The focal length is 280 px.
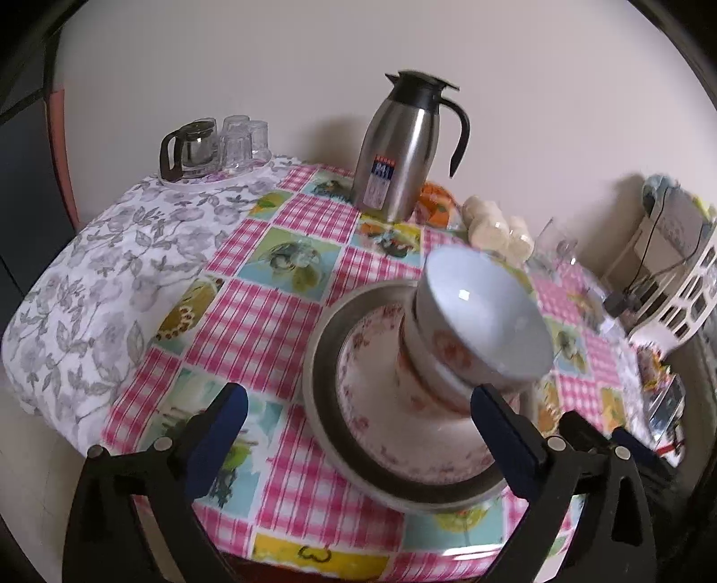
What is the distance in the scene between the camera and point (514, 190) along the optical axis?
0.566 metres

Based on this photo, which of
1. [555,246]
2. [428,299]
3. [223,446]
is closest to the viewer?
[223,446]

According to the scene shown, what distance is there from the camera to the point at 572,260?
431 mm

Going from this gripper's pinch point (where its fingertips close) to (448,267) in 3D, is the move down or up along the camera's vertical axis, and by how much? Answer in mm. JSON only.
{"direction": "up", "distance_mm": 63}

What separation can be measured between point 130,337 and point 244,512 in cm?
22.5

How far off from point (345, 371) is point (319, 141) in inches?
22.56

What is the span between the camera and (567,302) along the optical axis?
46.8 centimetres

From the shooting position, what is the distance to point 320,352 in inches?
8.74

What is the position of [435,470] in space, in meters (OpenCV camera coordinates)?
(0.063, 0.130, 0.187)

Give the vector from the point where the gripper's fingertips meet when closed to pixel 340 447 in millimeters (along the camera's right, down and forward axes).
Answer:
(-11, 63, 46)

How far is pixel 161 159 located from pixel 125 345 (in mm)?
374

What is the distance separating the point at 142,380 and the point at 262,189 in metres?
0.394

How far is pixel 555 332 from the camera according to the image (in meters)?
0.395

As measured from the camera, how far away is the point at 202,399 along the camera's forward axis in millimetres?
221

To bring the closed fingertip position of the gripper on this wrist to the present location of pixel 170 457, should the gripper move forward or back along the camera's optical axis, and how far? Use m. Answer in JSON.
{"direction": "back", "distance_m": 0.074}

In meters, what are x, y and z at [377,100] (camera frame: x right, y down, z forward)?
(0.044, -0.460, 0.483)

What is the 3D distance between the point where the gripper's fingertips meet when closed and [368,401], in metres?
0.107

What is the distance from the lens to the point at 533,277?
1.604 ft

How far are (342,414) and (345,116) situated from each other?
61.0 cm

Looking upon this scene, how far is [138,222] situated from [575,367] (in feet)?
2.610

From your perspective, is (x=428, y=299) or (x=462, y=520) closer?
(x=428, y=299)

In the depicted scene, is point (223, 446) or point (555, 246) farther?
point (555, 246)

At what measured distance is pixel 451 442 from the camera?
0.703 ft

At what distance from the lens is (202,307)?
28.3cm

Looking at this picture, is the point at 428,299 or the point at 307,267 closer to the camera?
the point at 428,299

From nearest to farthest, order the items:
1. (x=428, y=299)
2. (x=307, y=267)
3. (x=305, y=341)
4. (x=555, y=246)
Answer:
(x=428, y=299) < (x=305, y=341) < (x=307, y=267) < (x=555, y=246)

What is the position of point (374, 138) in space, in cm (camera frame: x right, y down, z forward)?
(2.8, -27.4, 38.4)
